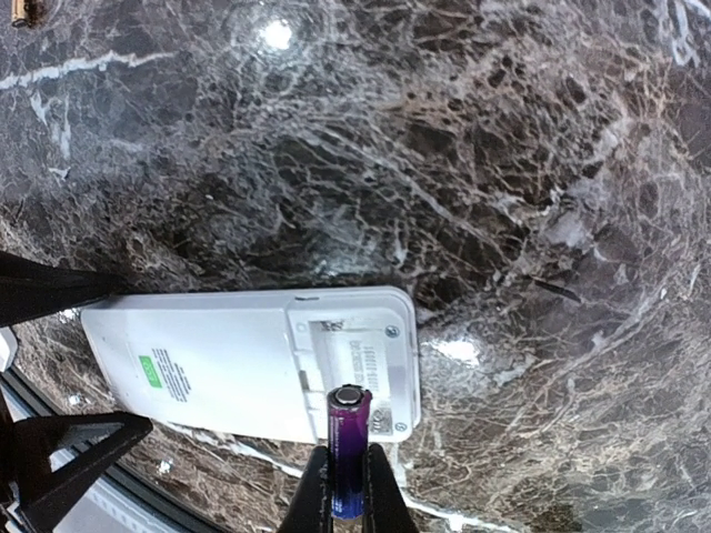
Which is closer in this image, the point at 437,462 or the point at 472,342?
the point at 472,342

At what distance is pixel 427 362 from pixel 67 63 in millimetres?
187

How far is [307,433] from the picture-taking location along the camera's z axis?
124mm

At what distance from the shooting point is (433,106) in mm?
95

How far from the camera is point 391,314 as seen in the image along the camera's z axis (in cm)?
10.6

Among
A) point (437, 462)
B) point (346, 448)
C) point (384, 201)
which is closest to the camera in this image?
point (346, 448)

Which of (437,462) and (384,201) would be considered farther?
(437,462)

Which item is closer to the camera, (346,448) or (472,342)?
(346,448)

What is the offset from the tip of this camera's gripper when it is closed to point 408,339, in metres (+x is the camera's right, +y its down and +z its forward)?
(0.018, -0.031, 0.014)

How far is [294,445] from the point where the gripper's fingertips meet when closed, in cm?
6.6

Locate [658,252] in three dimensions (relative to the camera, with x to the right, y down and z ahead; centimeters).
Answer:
(9.7, -0.5, 9.0)

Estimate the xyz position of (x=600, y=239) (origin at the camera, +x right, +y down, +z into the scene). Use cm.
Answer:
(7.5, -0.8, 9.5)

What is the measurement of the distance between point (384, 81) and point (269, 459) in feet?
0.526

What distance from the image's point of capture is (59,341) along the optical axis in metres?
0.176

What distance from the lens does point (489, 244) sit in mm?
104

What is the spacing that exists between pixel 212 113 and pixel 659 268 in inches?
5.94

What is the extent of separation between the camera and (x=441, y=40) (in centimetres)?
8.8

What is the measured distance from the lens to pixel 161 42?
0.344 ft

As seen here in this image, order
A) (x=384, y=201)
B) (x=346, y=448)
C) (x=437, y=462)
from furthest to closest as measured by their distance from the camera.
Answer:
(x=437, y=462) → (x=384, y=201) → (x=346, y=448)

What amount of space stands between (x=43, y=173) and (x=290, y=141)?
0.428 feet

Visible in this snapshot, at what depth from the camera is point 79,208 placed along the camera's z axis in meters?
0.137

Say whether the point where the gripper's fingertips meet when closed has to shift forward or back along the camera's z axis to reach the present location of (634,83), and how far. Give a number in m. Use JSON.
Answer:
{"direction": "back", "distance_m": 0.017}

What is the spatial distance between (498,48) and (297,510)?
119 mm

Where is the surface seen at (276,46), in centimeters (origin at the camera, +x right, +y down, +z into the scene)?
(-2.0, -6.5, 9.8)

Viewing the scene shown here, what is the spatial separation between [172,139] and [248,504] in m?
0.188

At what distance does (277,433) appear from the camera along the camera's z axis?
128mm

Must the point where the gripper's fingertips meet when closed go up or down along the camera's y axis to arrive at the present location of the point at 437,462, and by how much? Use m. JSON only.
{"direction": "down", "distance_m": 0.027}
